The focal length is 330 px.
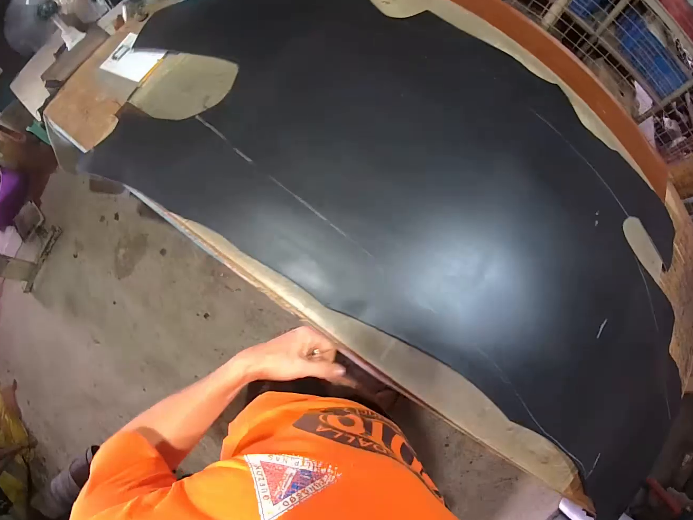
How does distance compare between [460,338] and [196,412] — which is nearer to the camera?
[196,412]

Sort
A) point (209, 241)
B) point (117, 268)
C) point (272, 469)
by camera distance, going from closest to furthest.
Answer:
point (272, 469) < point (209, 241) < point (117, 268)

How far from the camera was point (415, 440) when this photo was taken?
127.6 centimetres

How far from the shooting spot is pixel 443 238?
623 mm

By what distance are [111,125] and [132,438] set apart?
696mm

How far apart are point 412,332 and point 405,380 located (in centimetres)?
8.9

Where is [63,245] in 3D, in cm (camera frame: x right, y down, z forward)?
(-163.6, -12.1, 135.8)

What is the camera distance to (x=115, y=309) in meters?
1.30

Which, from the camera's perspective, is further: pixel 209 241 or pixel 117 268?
pixel 117 268

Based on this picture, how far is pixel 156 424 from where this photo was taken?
0.33 meters

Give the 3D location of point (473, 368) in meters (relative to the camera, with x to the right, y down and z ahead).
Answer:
(0.254, 0.207, 0.581)

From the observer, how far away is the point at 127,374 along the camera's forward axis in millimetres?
1253

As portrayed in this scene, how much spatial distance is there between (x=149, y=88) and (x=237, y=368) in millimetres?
707

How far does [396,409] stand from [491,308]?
0.83 m

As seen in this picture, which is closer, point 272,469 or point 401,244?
point 272,469

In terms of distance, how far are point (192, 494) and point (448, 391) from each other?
511mm

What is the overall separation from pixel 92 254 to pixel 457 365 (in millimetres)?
1758

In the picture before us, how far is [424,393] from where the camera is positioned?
564 millimetres

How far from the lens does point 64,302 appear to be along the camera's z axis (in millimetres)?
1304

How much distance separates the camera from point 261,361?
39.5 cm

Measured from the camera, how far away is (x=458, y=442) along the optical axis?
135.6 centimetres

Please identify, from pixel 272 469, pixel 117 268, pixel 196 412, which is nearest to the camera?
pixel 272 469

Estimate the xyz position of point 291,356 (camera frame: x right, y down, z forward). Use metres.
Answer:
(-0.071, 0.125, 0.406)
